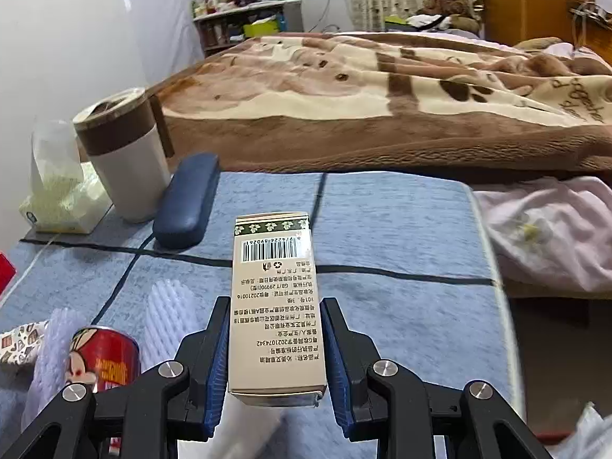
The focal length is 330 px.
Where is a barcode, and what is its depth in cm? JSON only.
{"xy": [274, 250], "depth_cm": 11.8}
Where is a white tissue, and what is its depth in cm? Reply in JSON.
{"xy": [222, 453], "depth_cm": 13.8}
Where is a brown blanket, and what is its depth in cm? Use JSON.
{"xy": [438, 106], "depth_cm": 59.1}
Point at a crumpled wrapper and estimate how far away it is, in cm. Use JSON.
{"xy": [17, 342], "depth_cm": 20.2}
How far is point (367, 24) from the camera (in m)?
1.99
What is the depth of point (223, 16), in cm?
202.2
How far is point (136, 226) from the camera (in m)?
0.34
